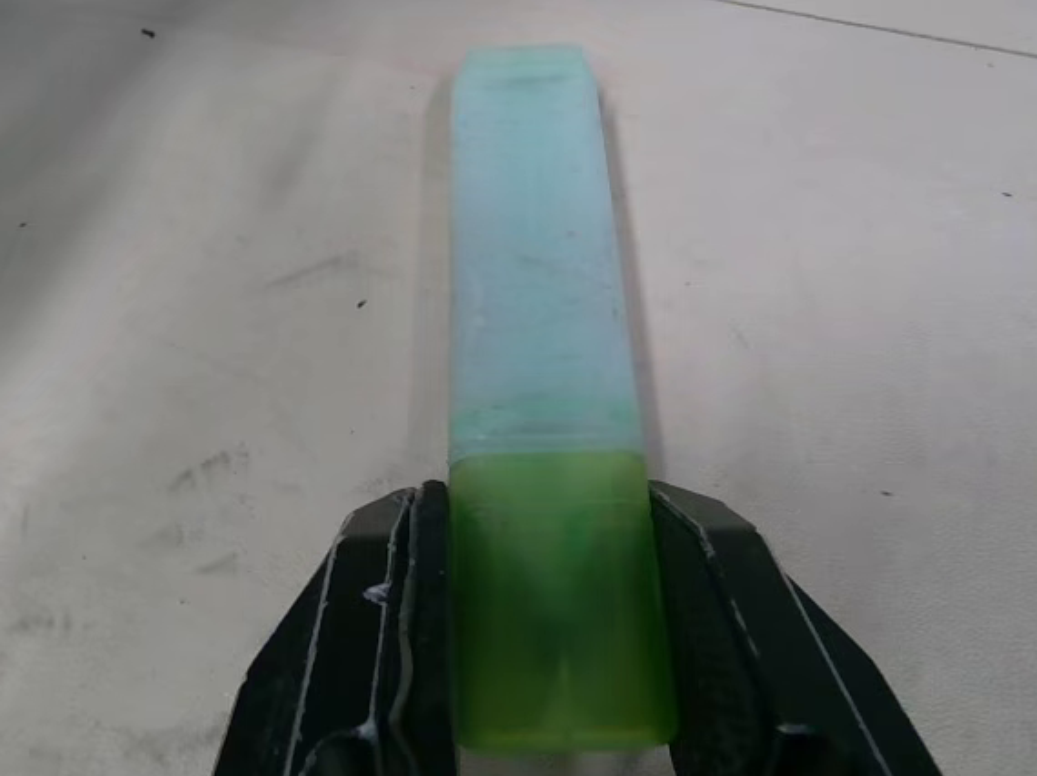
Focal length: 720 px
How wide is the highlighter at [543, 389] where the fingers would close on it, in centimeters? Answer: It measures about 2.5 centimeters.
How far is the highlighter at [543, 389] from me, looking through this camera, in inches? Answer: The highlighter at [543, 389] sits about 3.8 inches away.
